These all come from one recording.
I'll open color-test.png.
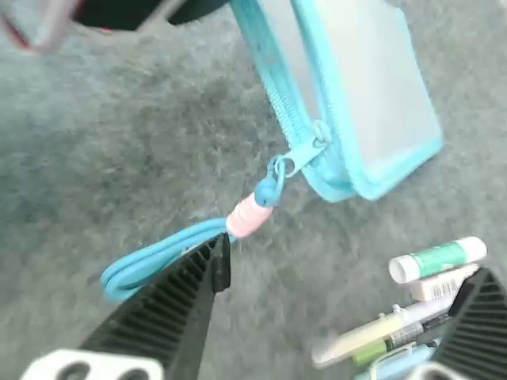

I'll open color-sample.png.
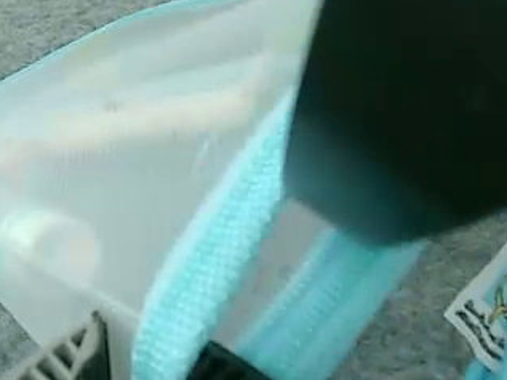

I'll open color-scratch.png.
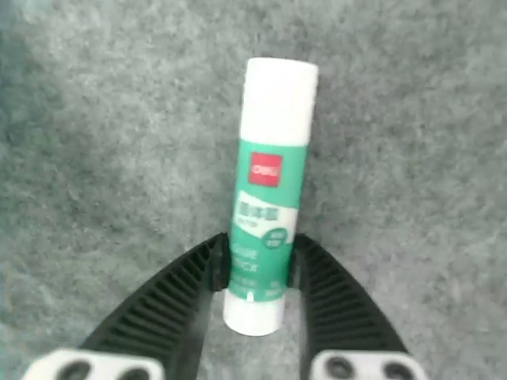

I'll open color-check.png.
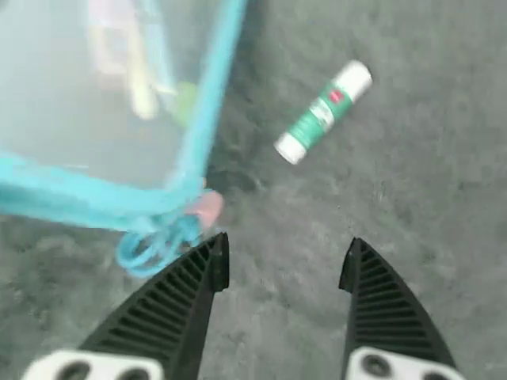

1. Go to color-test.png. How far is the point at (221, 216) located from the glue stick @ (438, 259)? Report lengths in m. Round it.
0.17
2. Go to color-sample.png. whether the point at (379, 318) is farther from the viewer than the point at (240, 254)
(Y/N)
Y
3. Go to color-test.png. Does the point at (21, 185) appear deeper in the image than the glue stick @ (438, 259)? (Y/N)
N
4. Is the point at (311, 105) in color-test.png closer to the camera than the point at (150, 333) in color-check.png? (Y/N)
N
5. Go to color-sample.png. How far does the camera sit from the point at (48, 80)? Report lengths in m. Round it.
0.30
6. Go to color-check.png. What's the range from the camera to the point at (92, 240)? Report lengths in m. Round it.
0.26
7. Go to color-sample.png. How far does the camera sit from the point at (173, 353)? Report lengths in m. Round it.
0.11
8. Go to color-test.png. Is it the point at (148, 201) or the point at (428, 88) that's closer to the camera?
point at (148, 201)
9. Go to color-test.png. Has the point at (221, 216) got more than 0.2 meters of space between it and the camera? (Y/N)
Y
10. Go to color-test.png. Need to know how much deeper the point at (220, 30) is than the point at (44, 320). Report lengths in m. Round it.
0.07
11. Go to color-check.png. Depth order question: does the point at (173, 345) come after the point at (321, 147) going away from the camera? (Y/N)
N
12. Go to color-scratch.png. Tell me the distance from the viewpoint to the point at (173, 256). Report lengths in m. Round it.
0.13
